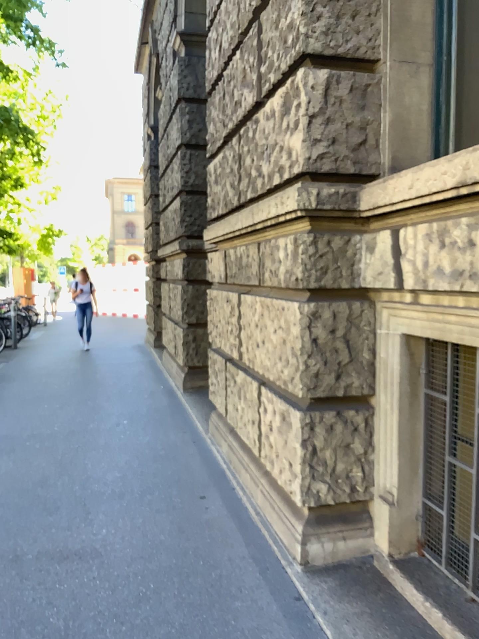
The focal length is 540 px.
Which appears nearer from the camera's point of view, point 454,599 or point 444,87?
point 454,599

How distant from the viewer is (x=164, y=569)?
2604 mm

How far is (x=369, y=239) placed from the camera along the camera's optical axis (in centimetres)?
240

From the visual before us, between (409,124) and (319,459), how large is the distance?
5.16 ft

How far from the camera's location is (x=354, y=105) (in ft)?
7.90

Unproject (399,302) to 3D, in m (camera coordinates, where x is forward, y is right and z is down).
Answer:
(2.26, 0.66, -0.07)

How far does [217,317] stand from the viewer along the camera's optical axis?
13.8ft

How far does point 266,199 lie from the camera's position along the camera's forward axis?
2777 mm

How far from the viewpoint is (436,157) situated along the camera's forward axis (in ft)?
7.99

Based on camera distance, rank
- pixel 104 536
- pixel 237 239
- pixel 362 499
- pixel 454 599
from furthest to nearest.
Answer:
pixel 237 239, pixel 104 536, pixel 362 499, pixel 454 599

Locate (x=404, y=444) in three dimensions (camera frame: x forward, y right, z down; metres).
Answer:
(2.35, 0.72, 0.55)

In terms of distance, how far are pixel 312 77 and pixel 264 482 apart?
2.12m

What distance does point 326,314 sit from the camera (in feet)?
8.09

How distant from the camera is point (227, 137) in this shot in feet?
12.0

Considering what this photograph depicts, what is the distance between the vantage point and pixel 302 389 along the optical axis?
2.45 m

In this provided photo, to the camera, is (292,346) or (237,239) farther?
(237,239)

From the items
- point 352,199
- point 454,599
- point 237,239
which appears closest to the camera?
point 454,599

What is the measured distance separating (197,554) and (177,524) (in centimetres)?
36

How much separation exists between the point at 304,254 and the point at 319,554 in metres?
1.41

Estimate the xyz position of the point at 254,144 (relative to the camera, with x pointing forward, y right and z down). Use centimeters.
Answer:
(303, 8, -97)

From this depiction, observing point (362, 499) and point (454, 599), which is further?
point (362, 499)

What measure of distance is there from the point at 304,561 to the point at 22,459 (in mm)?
2631

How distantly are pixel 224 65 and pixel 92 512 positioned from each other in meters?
3.10
